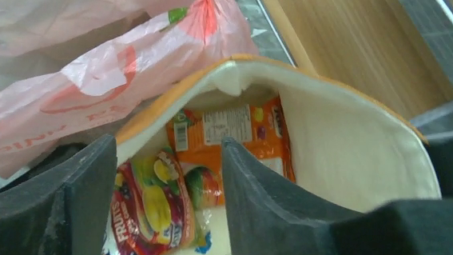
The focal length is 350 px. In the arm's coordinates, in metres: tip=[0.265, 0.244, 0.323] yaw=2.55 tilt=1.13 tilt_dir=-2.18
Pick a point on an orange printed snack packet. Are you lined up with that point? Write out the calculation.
Orange printed snack packet: pixel (252, 124)
Going straight down, the gripper lands at: (171, 174)
Error right in the picture ≈ 0.100 m
Error up in the picture ≈ 0.060 m
Picture right, in the arm's axes = (cos(yaw), sin(yaw)) = (cos(2.55), sin(2.55)) = (-0.830, 0.558)
Picture up, in the arm's axes = (-sin(yaw), cos(yaw)) = (-0.558, -0.830)
Move = error right × picture right + error up × picture up = 0.100 × (-0.830, 0.558) + 0.060 × (-0.558, -0.830) = (-0.116, 0.006) m
New position = tip + move = (0.265, 0.244) + (-0.116, 0.006) = (0.149, 0.250) m
Length of the move = √((-0.116)² + 0.006²) = 0.116 m
Lined up (within 0.02 m)? 0.116 ≥ 0.02, so no
